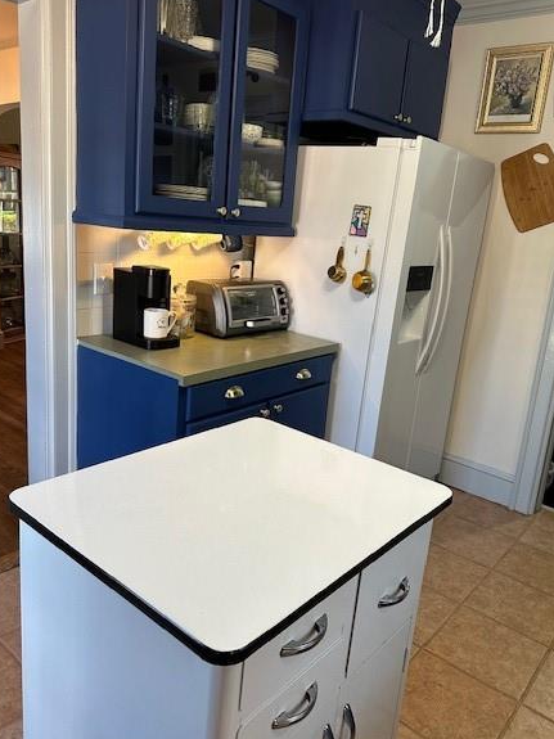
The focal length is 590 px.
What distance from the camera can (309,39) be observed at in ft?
8.30

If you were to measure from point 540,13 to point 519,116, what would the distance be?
1.52ft

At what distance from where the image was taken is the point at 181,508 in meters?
1.17

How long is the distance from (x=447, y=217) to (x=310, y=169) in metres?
0.68

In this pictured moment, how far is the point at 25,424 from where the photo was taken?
3775 millimetres

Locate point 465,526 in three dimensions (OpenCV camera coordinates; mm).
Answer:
(976, 810, 3098)

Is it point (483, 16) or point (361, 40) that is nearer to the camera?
point (361, 40)

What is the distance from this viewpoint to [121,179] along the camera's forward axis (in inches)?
80.9

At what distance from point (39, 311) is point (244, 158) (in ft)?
3.43

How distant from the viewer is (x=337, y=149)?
2600mm

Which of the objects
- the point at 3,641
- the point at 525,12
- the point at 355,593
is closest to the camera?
the point at 355,593

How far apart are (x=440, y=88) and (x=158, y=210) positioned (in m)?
1.70

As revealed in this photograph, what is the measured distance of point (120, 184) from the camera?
2062 millimetres

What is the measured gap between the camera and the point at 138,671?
991 millimetres

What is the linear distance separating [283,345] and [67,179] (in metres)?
1.11

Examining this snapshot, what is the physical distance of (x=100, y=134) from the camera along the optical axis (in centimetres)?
210

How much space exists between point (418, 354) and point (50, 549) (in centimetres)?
212

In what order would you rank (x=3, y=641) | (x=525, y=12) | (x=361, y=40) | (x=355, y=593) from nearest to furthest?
(x=355, y=593) → (x=3, y=641) → (x=361, y=40) → (x=525, y=12)

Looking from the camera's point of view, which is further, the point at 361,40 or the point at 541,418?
the point at 541,418

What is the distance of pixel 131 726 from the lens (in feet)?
3.40

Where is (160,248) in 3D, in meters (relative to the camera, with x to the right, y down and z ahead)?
(-0.53, -0.55, 2.69)

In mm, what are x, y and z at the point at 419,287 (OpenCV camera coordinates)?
(651, -376, 2717)
